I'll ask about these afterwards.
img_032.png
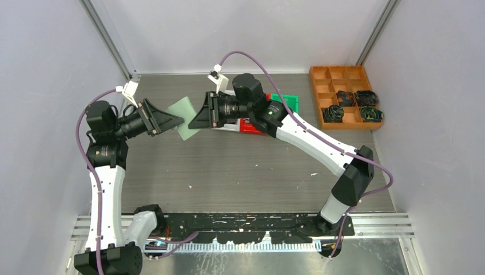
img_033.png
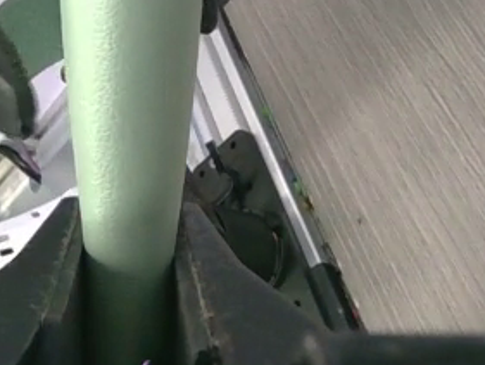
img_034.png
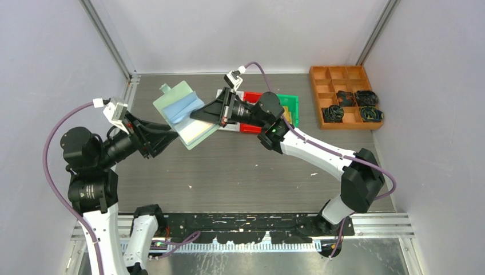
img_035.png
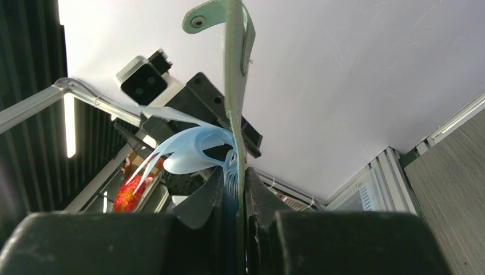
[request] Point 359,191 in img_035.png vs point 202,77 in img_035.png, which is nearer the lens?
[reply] Point 202,77 in img_035.png is nearer.
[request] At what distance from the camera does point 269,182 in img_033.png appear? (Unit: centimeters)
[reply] 57.2 centimeters or so.
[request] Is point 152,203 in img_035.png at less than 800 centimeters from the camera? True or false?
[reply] True.
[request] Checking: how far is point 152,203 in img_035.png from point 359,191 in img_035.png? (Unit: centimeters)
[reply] About 388.8 centimeters, straight-line.
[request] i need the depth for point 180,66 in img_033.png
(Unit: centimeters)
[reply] About 10.0 centimeters from the camera.
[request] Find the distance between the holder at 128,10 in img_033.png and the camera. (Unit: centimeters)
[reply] Close to 9.2 centimeters.
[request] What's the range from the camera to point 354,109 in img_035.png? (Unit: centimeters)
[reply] It's roughly 61.9 centimeters from the lens.
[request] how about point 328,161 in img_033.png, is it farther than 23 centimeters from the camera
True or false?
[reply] True.
